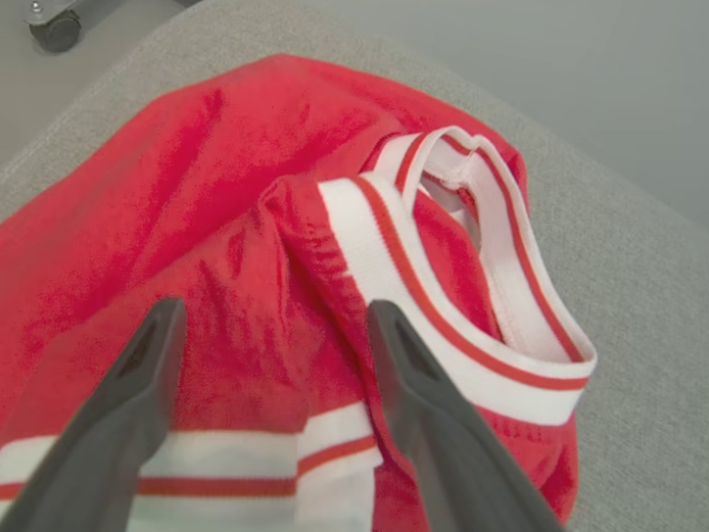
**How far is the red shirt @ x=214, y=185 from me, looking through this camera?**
163 mm, roughly.

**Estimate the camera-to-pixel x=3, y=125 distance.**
Maybe 580 mm.

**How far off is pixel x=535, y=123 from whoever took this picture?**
Looks like 326 mm.

